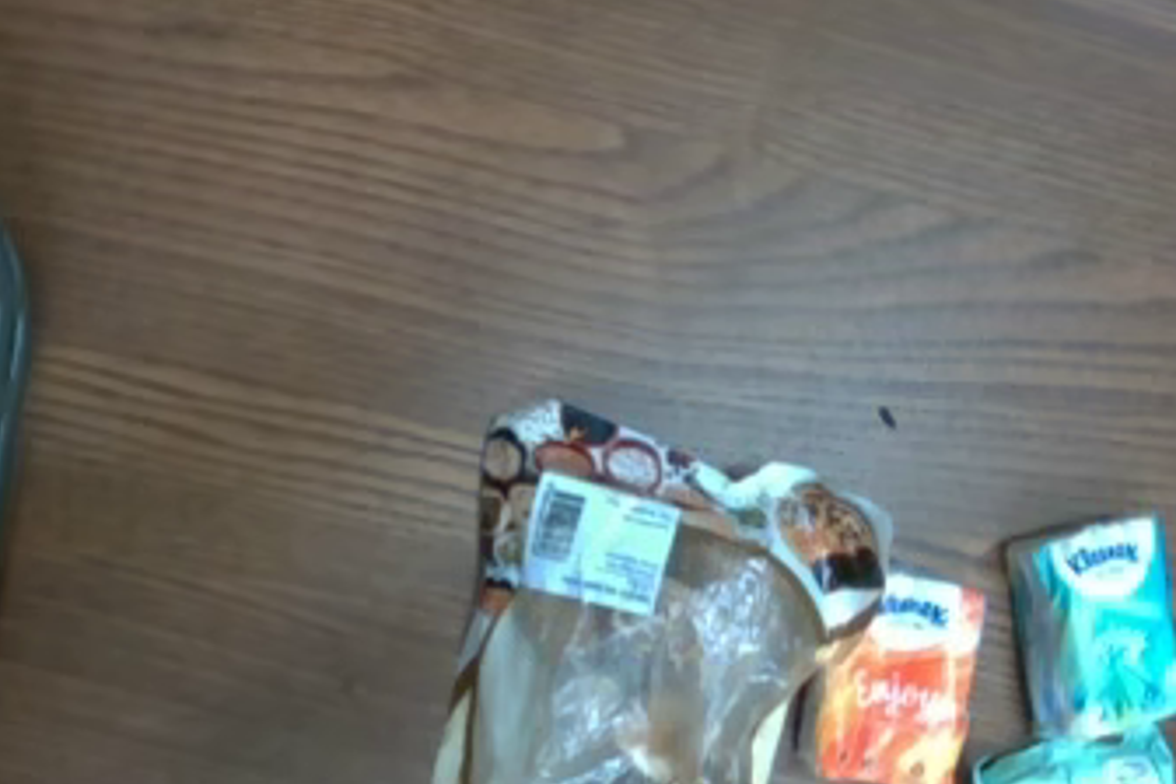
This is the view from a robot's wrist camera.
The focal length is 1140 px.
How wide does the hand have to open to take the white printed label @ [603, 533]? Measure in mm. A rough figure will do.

Approx. 47 millimetres.

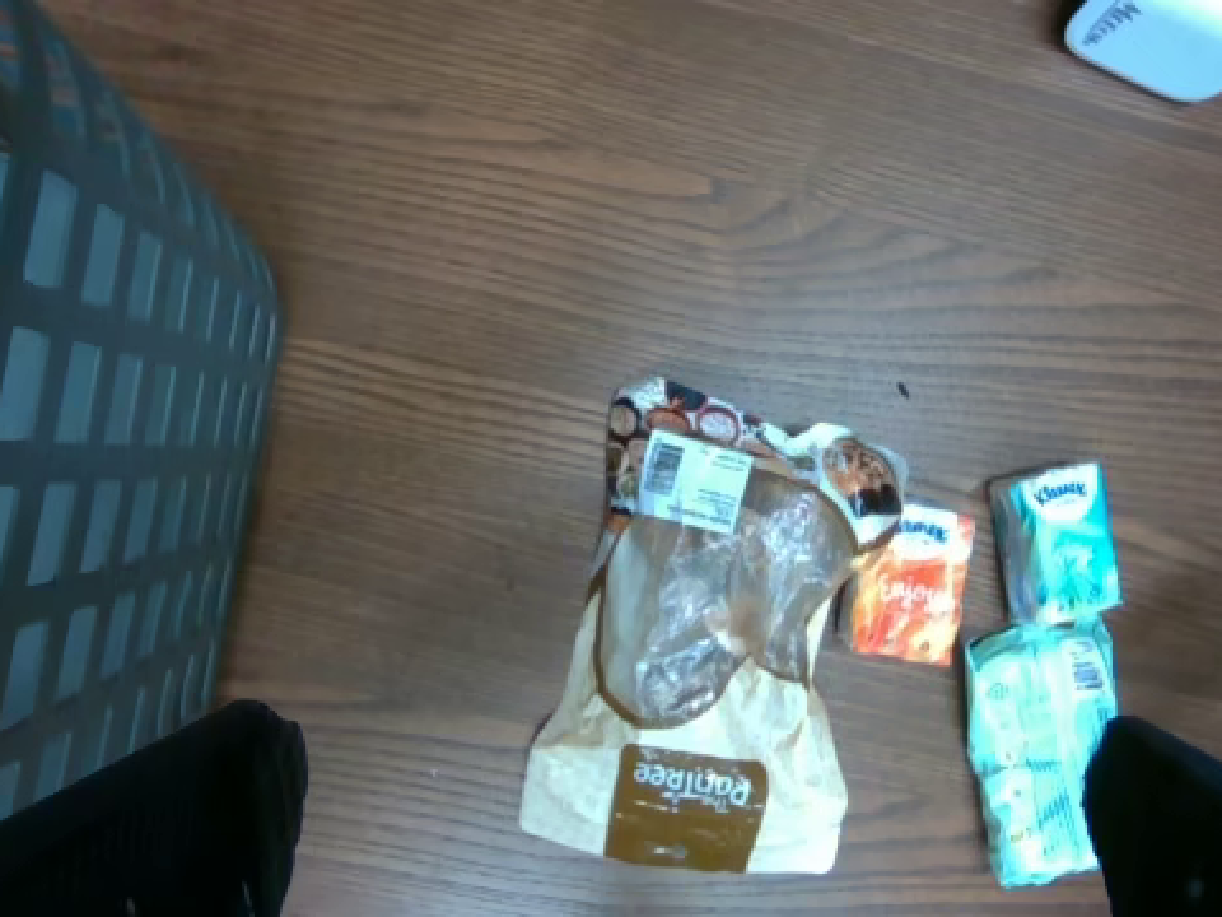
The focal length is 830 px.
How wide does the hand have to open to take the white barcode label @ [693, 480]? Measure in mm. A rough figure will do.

Approx. 48 millimetres.

